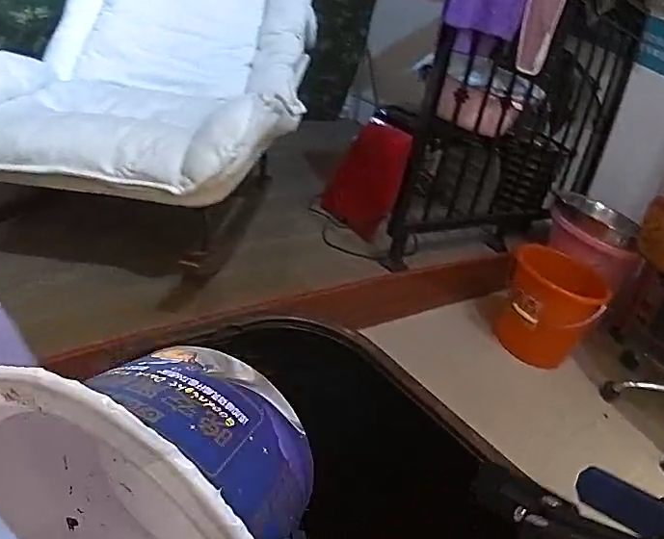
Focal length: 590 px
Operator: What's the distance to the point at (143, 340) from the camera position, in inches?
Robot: Its depth is about 42.7 in.
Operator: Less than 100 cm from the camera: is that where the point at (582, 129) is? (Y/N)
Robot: N
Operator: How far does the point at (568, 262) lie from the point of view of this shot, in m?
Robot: Approximately 1.649 m.
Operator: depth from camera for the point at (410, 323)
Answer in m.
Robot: It's roughly 1.605 m from the lens.
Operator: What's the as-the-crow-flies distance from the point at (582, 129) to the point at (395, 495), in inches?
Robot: Best guess: 71.1 in.
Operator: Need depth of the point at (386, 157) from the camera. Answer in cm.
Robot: Maybe 161.4 cm.
